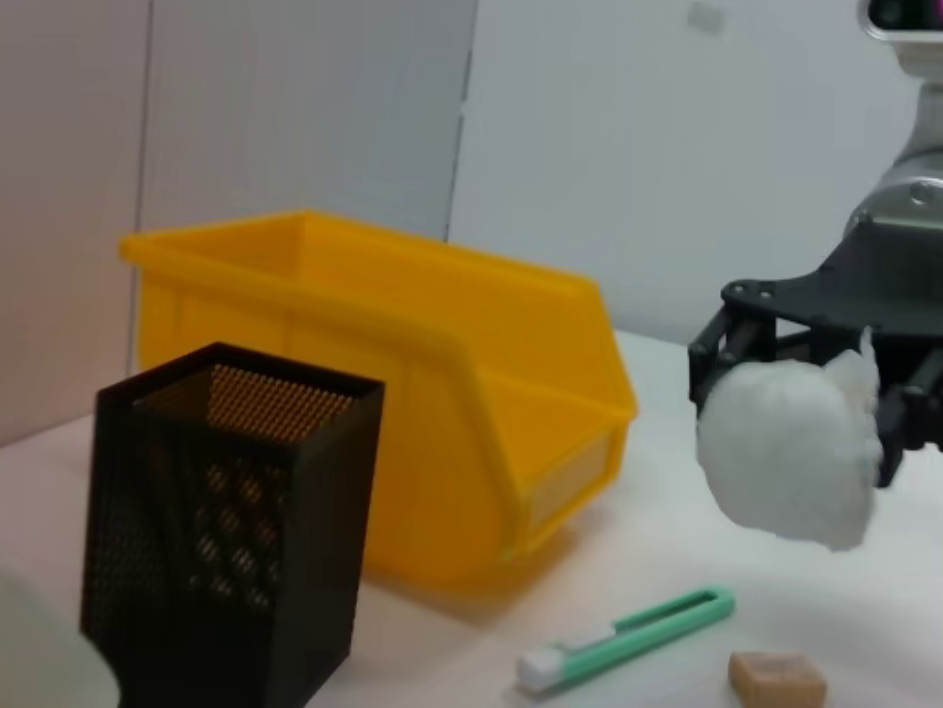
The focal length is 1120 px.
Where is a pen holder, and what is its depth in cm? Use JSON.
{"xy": [232, 464], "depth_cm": 35.1}
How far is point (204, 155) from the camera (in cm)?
67.2
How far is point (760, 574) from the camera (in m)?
0.548
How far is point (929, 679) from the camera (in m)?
0.477
